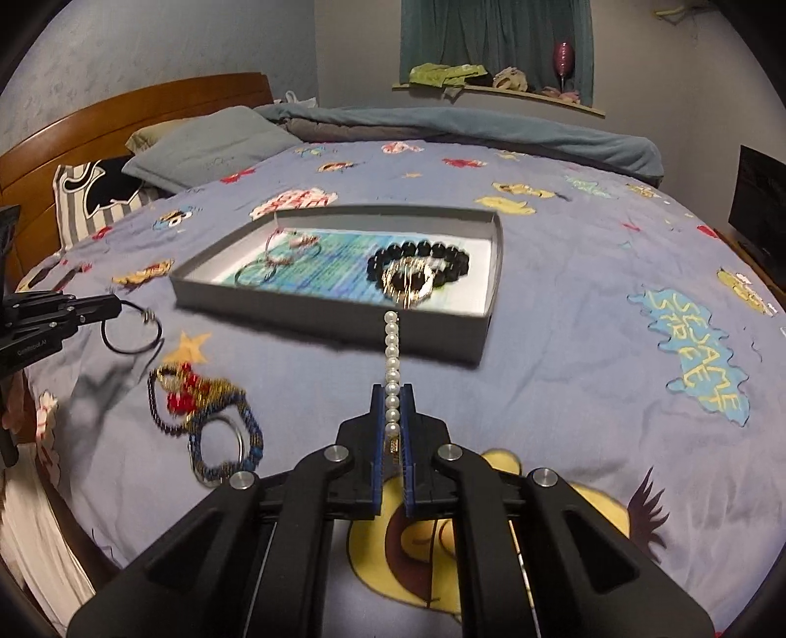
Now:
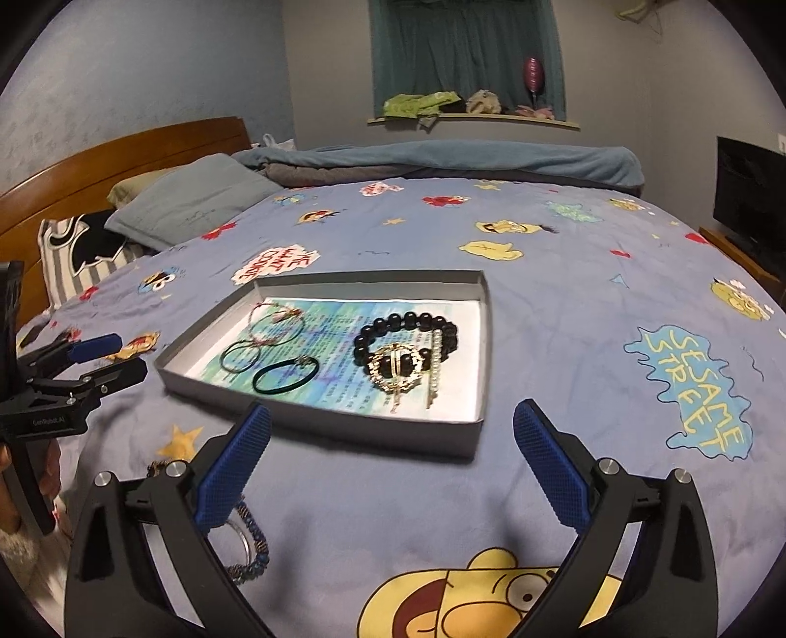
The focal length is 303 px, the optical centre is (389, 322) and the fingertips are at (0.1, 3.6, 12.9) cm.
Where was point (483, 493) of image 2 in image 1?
[489, 394]
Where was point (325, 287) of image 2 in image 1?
[343, 219]
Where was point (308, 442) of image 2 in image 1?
[318, 343]
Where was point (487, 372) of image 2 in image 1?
[495, 289]
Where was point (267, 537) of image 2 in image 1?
[263, 431]
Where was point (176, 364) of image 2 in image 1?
[191, 279]
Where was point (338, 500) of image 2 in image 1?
[343, 393]
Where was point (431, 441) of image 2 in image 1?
[438, 340]
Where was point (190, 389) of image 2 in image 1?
[203, 298]
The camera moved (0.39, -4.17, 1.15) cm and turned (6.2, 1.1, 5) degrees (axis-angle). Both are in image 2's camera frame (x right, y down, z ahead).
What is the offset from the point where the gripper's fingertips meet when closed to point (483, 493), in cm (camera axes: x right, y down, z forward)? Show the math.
Match in image 1: (489, 394)
Lens distortion: too large to triangulate
Depth ~ 13.7 cm
Right of the camera ~ 5.1 cm
Down from the camera ~ 9.2 cm
From the fingertips = (right, down, depth) - fingertips = (5.1, 9.2, 13.7) - (0.1, 3.6, 12.9) = (5.0, 5.6, 0.8) cm
Would the fingertips close on that exact spot? no
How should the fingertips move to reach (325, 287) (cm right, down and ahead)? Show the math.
Match in image 1: (343, 219)
Lens distortion: too large to triangulate
Depth ~ 35.1 cm
Right of the camera = (x - centre x) * depth / focal length = (325 - 389) * 35.1 / 303 = -7.4 cm
Down from the camera = (y - centre y) * depth / focal length = (287 - 322) * 35.1 / 303 = -4.1 cm
From the fingertips = (right, down, depth) - fingertips = (-7.4, -4.1, 35.1) - (0.1, 3.6, 12.9) = (-7.5, -7.7, 22.2) cm
Would the fingertips close on that exact spot? no
